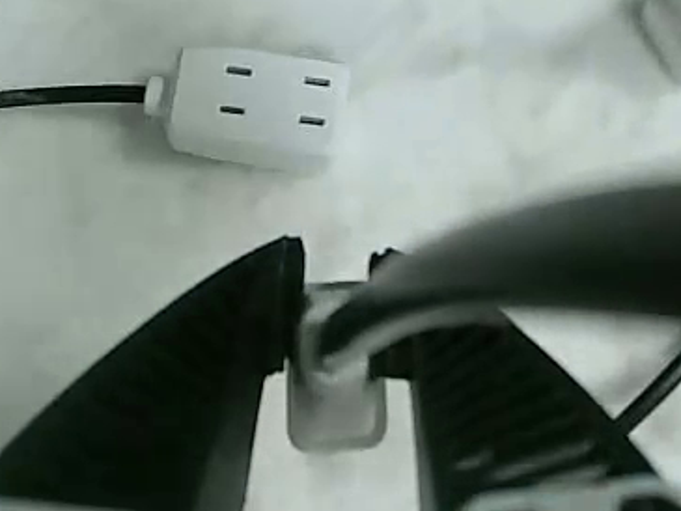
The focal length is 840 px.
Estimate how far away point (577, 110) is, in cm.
25.3
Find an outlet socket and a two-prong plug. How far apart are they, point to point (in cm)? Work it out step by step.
Outlet socket: pixel (245, 105), depth ≈ 23.6 cm
Two-prong plug: pixel (329, 414), depth ≈ 12.9 cm
Offset in the image plane ≈ 5.9 cm
Depth offset = 23.6 - 12.9 = 10.7 cm
Total distance = √(offset in the image plane² + depth offset²) = √(5.9² + 10.7²) = 12.2 cm
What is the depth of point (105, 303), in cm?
23.0
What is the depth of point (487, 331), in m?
0.110
